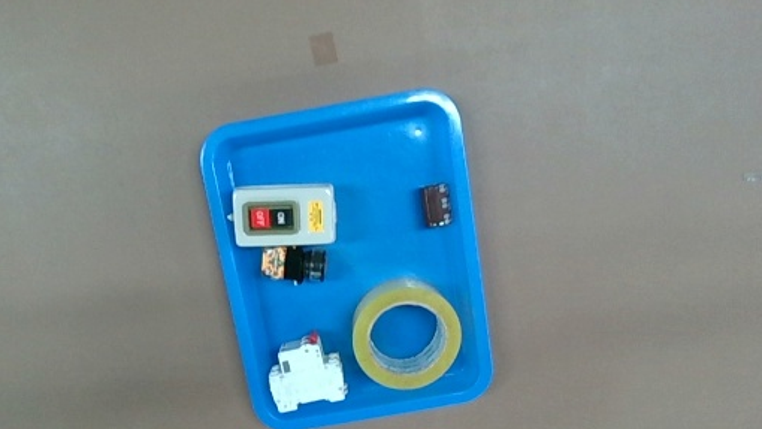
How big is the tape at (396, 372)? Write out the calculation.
Real size ≈ 11.7 cm
Edges: (407, 278), (407, 389)
Size in the image = 389 − 278 = 111 px
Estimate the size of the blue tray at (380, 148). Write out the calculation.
Real size ≈ 33.0 cm
Edges: (324, 108), (379, 415)
Size in the image = √((379 − 324)² + (415 − 108)²) = 312 px
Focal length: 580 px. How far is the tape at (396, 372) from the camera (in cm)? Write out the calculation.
Depth = focal length × real size ÷ size in the image = 580 × 11.7 ÷ 111 = 61.1 cm
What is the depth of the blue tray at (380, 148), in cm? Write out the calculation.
Depth = focal length × real size ÷ size in the image = 580 × 33.0 ÷ 312 = 61.3 cm
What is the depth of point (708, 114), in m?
0.595
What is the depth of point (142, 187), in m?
0.612
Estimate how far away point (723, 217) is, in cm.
61.8
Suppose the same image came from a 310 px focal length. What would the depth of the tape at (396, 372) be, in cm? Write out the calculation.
Depth = focal length × real size ÷ size in the image = 310 × 11.7 ÷ 111 = 32.7 cm
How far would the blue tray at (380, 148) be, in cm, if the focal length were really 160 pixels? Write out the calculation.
Depth = focal length × real size ÷ size in the image = 160 × 33.0 ÷ 312 = 16.9 cm
